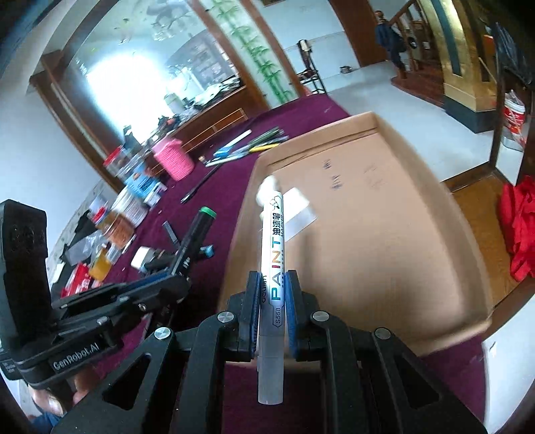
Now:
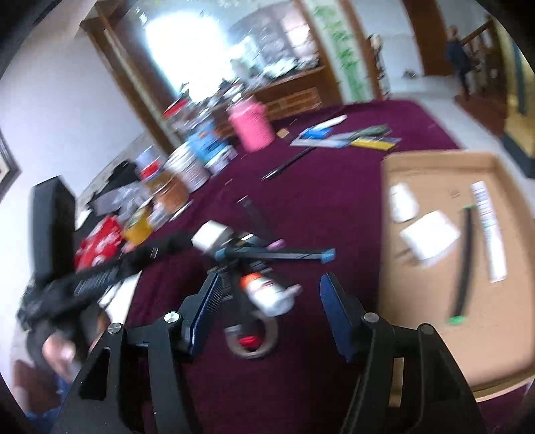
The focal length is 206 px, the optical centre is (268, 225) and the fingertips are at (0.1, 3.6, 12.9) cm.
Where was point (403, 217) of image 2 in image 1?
[264, 203]
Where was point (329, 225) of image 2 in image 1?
[224, 228]
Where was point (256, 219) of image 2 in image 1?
[172, 236]
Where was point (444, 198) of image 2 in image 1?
[318, 172]
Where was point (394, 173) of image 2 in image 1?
[272, 166]
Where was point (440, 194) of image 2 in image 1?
[314, 170]
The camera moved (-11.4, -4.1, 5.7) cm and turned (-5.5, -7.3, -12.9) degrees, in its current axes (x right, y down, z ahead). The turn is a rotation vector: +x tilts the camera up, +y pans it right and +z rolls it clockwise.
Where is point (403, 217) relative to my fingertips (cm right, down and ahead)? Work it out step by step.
Same point in image 1: (264, 203)
Lens distortion: too large to triangulate
Estimated depth: about 20.4 cm
Right of the camera: about 15.9 cm
Down from the camera: about -0.9 cm
Offset = (right, down, depth) - fingertips = (15.9, -0.9, 20.4) - (0.1, 3.6, 12.9) = (15.8, -4.5, 7.5) cm
Would closing now pinch that exact spot? no
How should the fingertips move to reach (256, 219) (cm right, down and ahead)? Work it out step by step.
Same point in image 1: (172, 236)
Lens distortion: too large to triangulate
Estimated depth: about 32.3 cm
Right of the camera = (x - centre x) * depth / focal length = (256 - 268) * 32.3 / 206 = -1.9 cm
Down from the camera = (y - centre y) * depth / focal length = (219 - 225) * 32.3 / 206 = -0.9 cm
Offset = (right, down, depth) - fingertips = (-1.9, -0.9, 32.3) - (0.1, 3.6, 12.9) = (-2.0, -4.5, 19.4) cm
Would closing now pinch that exact spot? no
